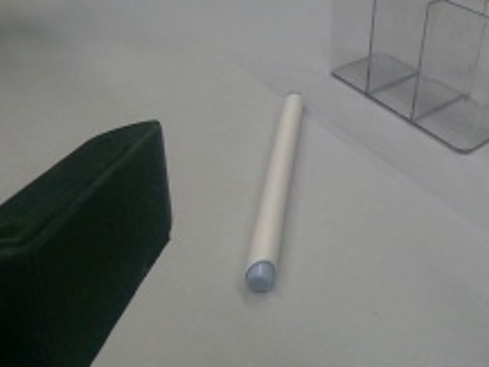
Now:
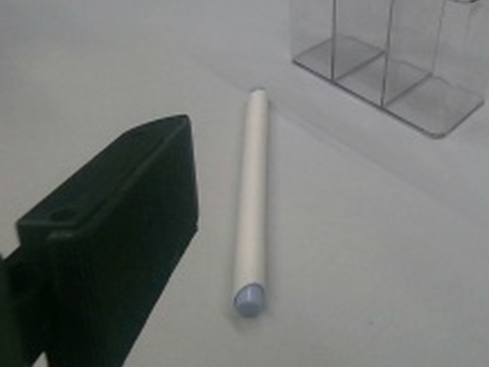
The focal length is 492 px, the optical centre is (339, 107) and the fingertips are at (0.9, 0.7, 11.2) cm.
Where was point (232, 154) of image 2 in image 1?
[262, 149]
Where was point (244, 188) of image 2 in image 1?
[269, 178]
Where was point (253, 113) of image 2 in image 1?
[287, 115]
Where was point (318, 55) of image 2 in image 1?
[356, 69]
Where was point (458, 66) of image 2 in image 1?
[488, 86]
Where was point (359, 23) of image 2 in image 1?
[395, 40]
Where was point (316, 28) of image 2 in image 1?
[354, 42]
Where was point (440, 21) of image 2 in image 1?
[472, 39]
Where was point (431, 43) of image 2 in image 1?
[463, 63]
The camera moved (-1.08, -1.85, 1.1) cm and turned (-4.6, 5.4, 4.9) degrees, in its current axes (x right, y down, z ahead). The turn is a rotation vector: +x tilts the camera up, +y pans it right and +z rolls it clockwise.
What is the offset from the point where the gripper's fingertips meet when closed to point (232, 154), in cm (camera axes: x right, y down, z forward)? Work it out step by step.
In image 1: (262, 149)
Lens distortion: small
Without the rotation = (262, 149) rotated by (4.6, -5.4, -4.9) degrees = (216, 118)
Parallax in y = 118 - 154 = -36 px
Pixels from centre = 118 - 107 = 11 px
Depth = (focal length * move down - pixels from centre * move ahead) / parallax = (492 * (-1.85) - 11 * 1.1) / (-36) = (-910.2 - 12.1) / (-36) = -922.3 / (-36) = 25.6 cm
Right of the camera = (x - centre x) * depth / focal length = (232 - 339) * 25.6 / 492 = -5.6 cm
Down from the camera = (y - centre y) * depth / focal length = (154 - 107) * 25.6 / 492 = 2.4 cm
Offset = (right, down, depth) - fingertips = (-5.6, 2.4, 25.6) - (0.9, 0.7, 11.2) = (-6.5, 1.7, 14.4) cm
Between the fingers? no
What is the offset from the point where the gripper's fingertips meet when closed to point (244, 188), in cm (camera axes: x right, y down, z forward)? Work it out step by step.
In image 1: (269, 178)
Lens distortion: small
Without the rotation = (269, 178) rotated by (4.6, -5.4, -4.9) degrees = (227, 147)
Parallax in y = 147 - 188 = -41 px
Pixels from centre = 147 - 107 = 40 px
Depth = (focal length * move down - pixels from centre * move ahead) / parallax = (492 * (-1.85) - 40 * 1.1) / (-41) = (-910.2 - 44) / (-41) = -954.2 / (-41) = 23.3 cm
Right of the camera = (x - centre x) * depth / focal length = (244 - 339) * 23.3 / 492 = -4.5 cm
Down from the camera = (y - centre y) * depth / focal length = (188 - 107) * 23.3 / 492 = 3.8 cm
Offset = (right, down, depth) - fingertips = (-4.5, 3.8, 23.3) - (0.9, 0.7, 11.2) = (-5.4, 3.1, 12.1) cm
Between the fingers? no
